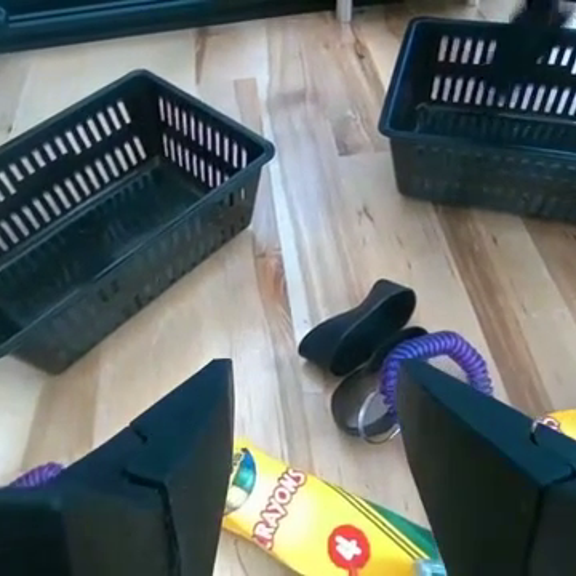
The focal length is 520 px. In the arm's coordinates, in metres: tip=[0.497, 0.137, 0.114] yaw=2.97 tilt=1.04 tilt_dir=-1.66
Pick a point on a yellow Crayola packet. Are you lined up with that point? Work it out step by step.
Yellow Crayola packet: pixel (324, 530)
Going straight down, the gripper lands at: (343, 510)
Gap right in the picture ≈ -0.008 m
Gap up in the picture ≈ -0.006 m
Picture right, in the arm's axes = (cos(yaw), sin(yaw)) = (cos(2.97), sin(2.97)) = (-0.985, 0.171)
Picture up, in the arm's axes = (-sin(yaw), cos(yaw)) = (-0.171, -0.985)
Move = gap right · picture right + gap up · picture up = -0.008 · (-0.985, 0.171) + (-0.006) · (-0.171, -0.985) = (0.009, 0.005) m
New position = tip + move = (0.497, 0.137) + (0.009, 0.005) = (0.506, 0.142) m
Length of the move = √(0.009² + 0.005²) = 0.010 m
Lined up (within 0.02 m)? 0.010 < 0.02, so yes
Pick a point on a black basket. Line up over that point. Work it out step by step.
Black basket: pixel (61, 231)
Going straight down, the gripper lands at: (343, 510)
Gap right in the picture ≈ -0.150 m
Gap up in the picture ≈ 0.157 m
Picture right, in the arm's axes = (cos(yaw), sin(yaw)) = (cos(2.97), sin(2.97)) = (-0.985, 0.171)
Picture up, in the arm's axes = (-sin(yaw), cos(yaw)) = (-0.171, -0.985)
Move = gap right · picture right + gap up · picture up = -0.150 · (-0.985, 0.171) + 0.157 · (-0.171, -0.985) = (0.121, -0.180) m
New position = tip + move = (0.497, 0.137) + (0.121, -0.180) = (0.618, -0.043) m
Length of the move = √(0.121² + (-0.180)²) = 0.217 m
Lined up before moving (within 0.02 m)? 0.217 ≥ 0.02, so no
